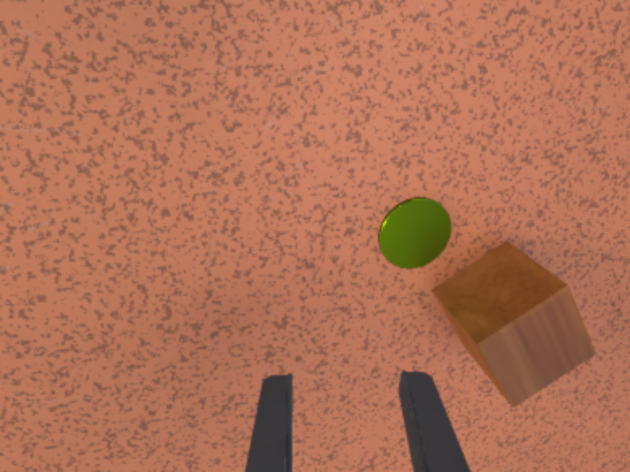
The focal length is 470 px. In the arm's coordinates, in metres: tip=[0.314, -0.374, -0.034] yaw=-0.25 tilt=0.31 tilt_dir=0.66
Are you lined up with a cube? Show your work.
Cube: pixel (516, 322)
Spot straight below the gripper: (306, 283)
Gap right in the picture ≈ 0.057 m
Gap up in the picture ≈ -0.002 m
Picture right, in the arm's axes = (cos(yaw), sin(yaw)) = (cos(-0.25), sin(-0.25)) = (0.969, -0.247)
Picture up, in the arm's axes = (-sin(yaw), cos(yaw)) = (0.247, 0.969)
Move = gap right * picture right + gap up * picture up = 0.057 * (0.969, -0.247) + (-0.002) * (0.247, 0.969) = (0.055, -0.016) m
New position = tip + move = (0.314, -0.374) + (0.055, -0.016) = (0.369, -0.390) m
Distance to move = sqrt(0.055^2 + (-0.016)^2) = 0.057 m
Lined up (within 0.02 m)? 0.057 >= 0.02, so no
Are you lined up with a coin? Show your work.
Coin: pixel (414, 233)
Spot straight below the gripper: (306, 283)
Gap right in the picture ≈ 0.036 m
Gap up in the picture ≈ 0.015 m
Picture right, in the arm's axes = (cos(yaw), sin(yaw)) = (cos(-0.25), sin(-0.25)) = (0.969, -0.247)
Picture up, in the arm's axes = (-sin(yaw), cos(yaw)) = (0.247, 0.969)
Move = gap right * picture right + gap up * picture up = 0.036 * (0.969, -0.247) + 0.015 * (0.247, 0.969) = (0.039, 0.006) m
New position = tip + move = (0.314, -0.374) + (0.039, 0.006) = (0.353, -0.368) m
Distance to move = sqrt(0.039^2 + 0.006^2) = 0.039 m
Lined up (within 0.02 m)? 0.039 >= 0.02, so no
